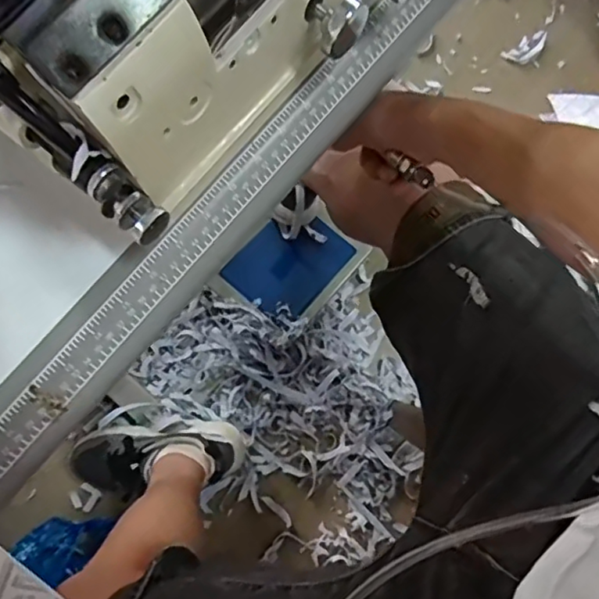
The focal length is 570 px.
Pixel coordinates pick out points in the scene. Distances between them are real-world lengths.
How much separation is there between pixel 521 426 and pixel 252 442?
620mm

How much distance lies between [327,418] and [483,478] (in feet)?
1.869

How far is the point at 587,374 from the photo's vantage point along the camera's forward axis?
1.516ft

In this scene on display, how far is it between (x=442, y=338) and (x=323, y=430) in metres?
0.526

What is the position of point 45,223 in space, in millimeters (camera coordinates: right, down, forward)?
(-162, -49, 363)

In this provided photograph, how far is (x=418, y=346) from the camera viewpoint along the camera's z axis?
0.550 meters

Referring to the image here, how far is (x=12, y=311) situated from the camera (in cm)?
35.5

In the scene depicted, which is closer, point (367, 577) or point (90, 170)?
point (90, 170)

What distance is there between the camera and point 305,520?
0.982 meters

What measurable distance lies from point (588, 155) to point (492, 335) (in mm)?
190

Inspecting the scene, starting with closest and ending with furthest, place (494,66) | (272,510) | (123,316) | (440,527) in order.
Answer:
1. (123,316)
2. (440,527)
3. (272,510)
4. (494,66)

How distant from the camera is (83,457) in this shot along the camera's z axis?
0.915 m

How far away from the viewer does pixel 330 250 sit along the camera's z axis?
1004 mm

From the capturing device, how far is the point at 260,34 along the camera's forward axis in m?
0.313

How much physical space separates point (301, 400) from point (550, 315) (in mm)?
593

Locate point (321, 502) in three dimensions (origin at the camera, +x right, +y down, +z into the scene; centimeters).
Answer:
(3.9, 35.2, 98.8)

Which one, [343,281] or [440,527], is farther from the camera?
[343,281]

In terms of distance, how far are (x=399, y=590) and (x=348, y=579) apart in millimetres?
48

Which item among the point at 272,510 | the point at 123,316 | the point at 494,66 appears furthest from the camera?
the point at 494,66

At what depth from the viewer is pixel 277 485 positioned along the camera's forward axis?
99.2 centimetres

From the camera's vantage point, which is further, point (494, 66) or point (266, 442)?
point (494, 66)

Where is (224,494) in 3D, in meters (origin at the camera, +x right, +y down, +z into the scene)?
(-0.131, 0.339, 0.988)

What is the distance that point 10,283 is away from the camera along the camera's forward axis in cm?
35.7
